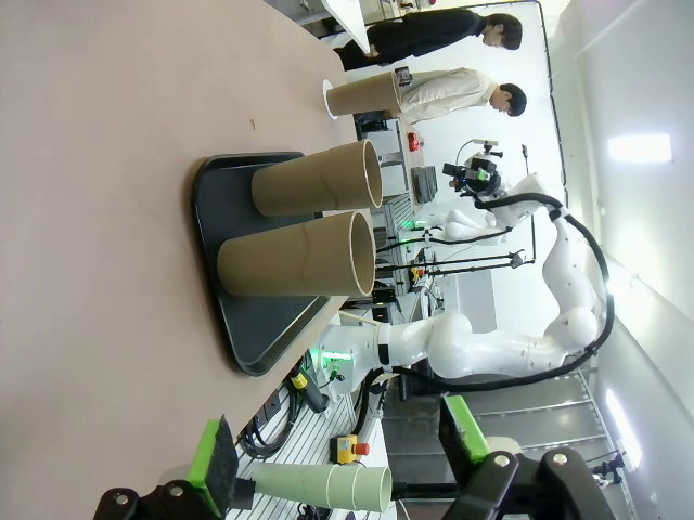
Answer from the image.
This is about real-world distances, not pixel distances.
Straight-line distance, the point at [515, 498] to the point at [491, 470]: 14 millimeters.
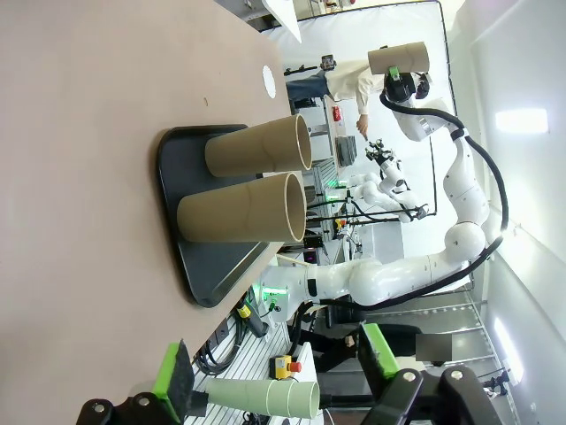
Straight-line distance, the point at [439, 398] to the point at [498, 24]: 4471 millimeters.
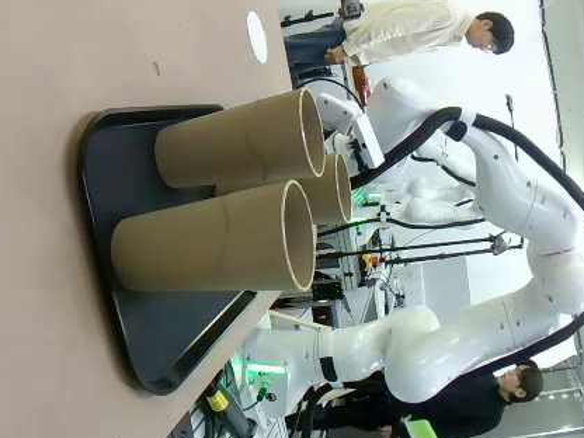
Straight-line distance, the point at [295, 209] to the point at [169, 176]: 159 millimeters.
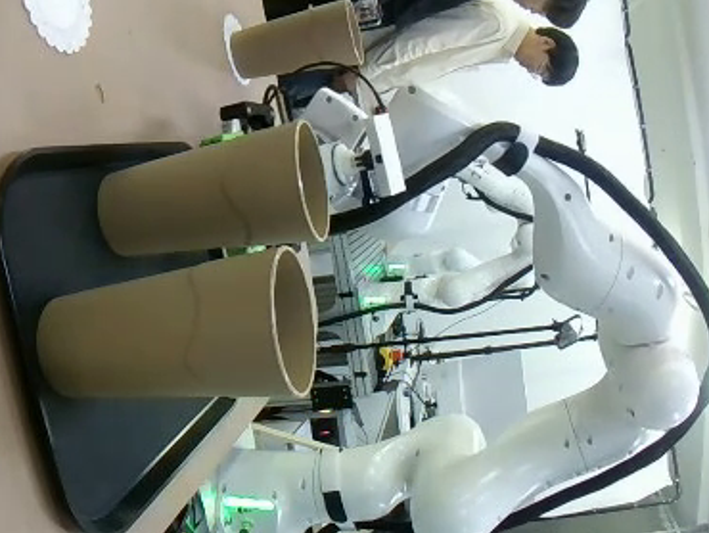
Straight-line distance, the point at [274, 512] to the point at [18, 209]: 621 millimeters.
